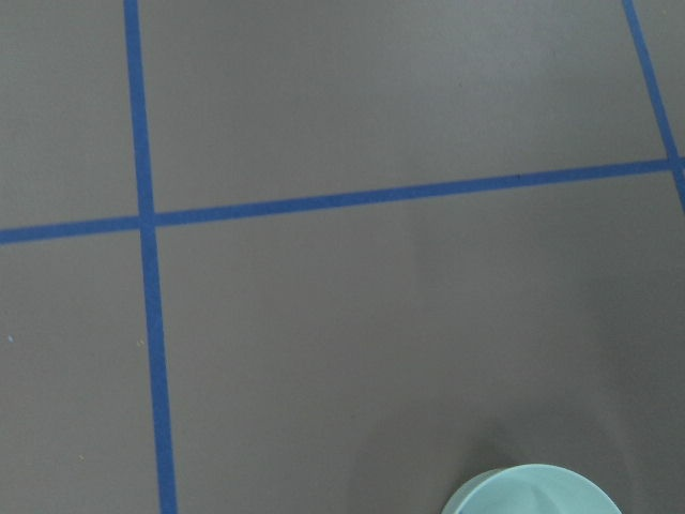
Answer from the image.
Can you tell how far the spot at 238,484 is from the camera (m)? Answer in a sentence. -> The spot at 238,484 sits 0.308 m from the camera.
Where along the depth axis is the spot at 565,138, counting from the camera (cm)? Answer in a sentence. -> The z-distance from the camera to the spot at 565,138 is 38.2 cm.
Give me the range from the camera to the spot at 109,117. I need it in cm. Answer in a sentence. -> The camera is separated from the spot at 109,117 by 34.1 cm.
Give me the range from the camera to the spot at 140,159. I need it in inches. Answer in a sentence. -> Along the camera's viewing axis, the spot at 140,159 is 13.3 in out.
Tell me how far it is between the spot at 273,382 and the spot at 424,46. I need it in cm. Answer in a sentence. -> The spot at 424,46 lies at a distance from the spot at 273,382 of about 27.3 cm.
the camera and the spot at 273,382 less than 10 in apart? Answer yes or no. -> No.
